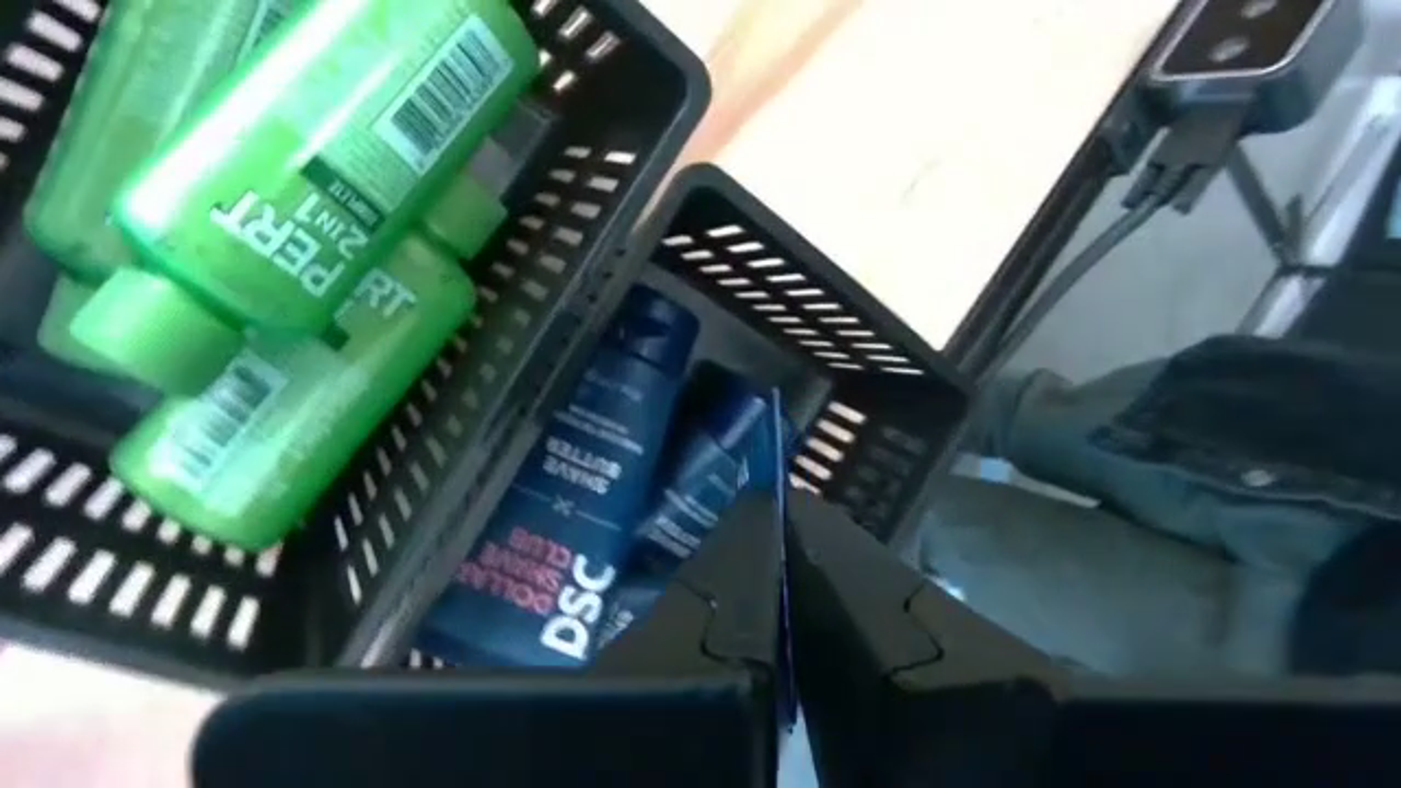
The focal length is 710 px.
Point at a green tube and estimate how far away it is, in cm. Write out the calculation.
Position in the image: (235, 456)
Edges: (174, 515), (450, 259)
Apparent size = √((450 - 174)² + (515 - 259)²) = 376 px
True size ≈ 8.2 cm
Depth = focal length · true size / apparent size = 710 · 8.2 / 376 = 15.5 cm
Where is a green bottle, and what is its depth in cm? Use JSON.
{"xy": [285, 189], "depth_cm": 13.1}
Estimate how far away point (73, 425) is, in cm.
16.4
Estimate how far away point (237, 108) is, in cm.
12.6
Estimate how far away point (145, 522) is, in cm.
16.2
